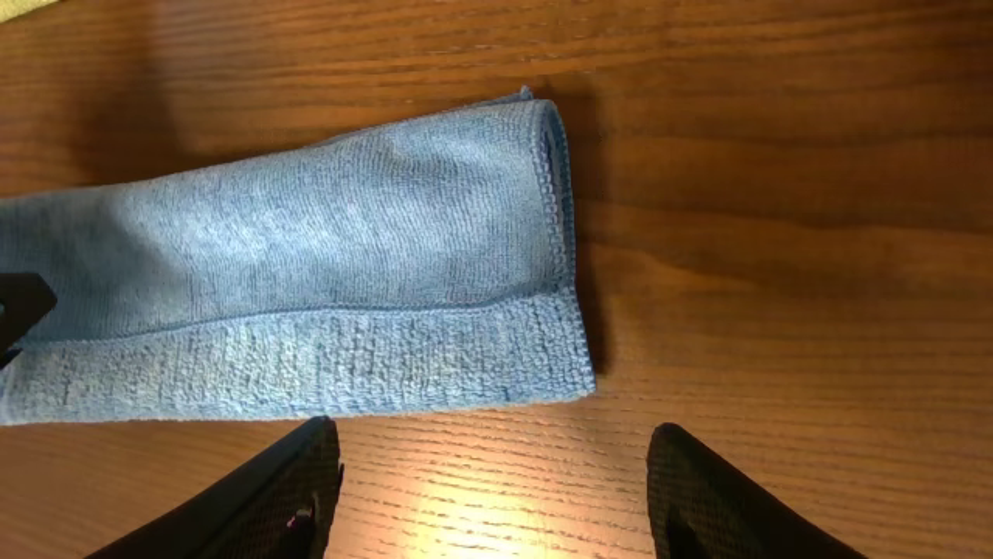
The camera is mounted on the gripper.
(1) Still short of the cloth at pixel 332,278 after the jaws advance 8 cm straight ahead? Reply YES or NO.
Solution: YES
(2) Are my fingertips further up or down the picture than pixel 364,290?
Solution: down
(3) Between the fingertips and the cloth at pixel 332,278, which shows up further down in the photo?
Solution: the fingertips
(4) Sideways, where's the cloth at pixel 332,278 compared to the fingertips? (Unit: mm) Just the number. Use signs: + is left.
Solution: 60
